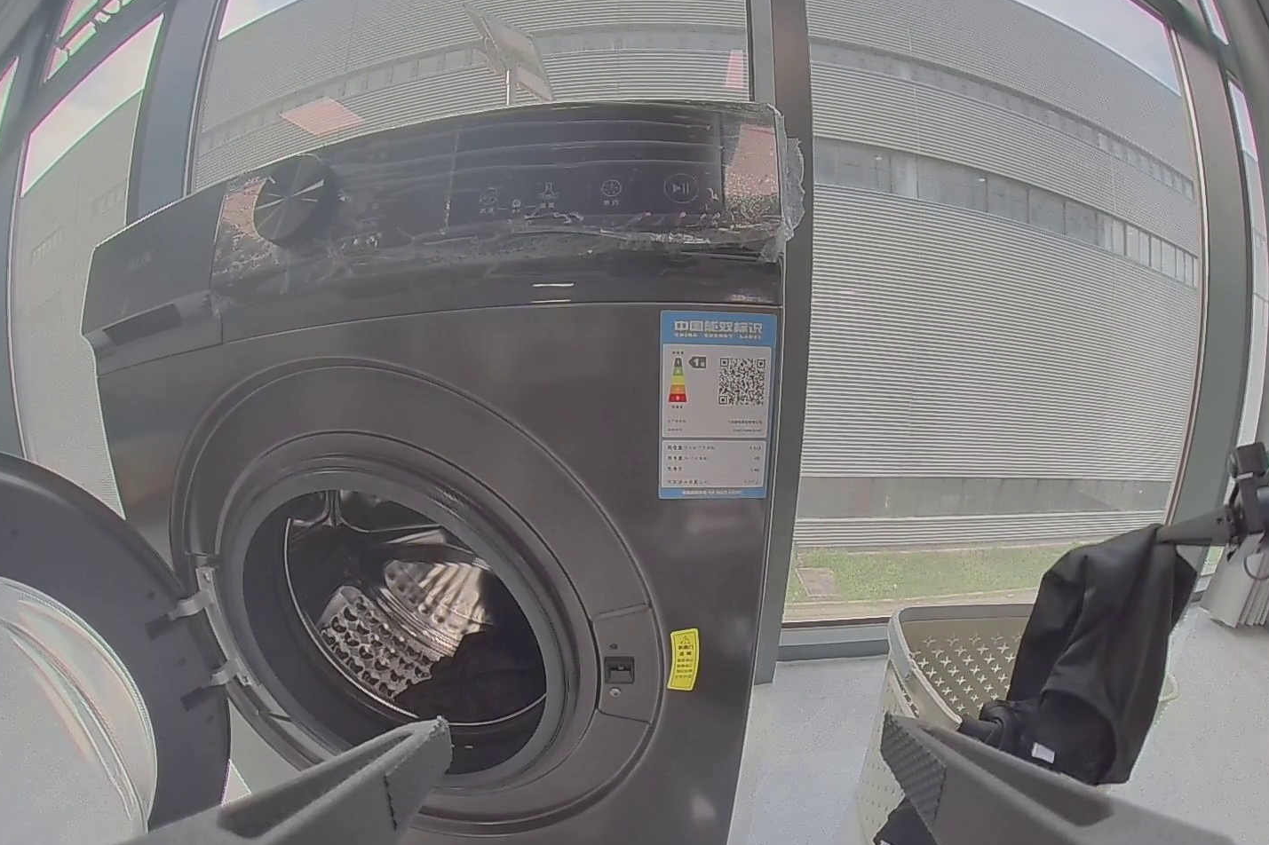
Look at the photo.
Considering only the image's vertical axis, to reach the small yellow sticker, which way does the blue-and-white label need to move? Down
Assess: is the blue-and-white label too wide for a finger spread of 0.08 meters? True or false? False
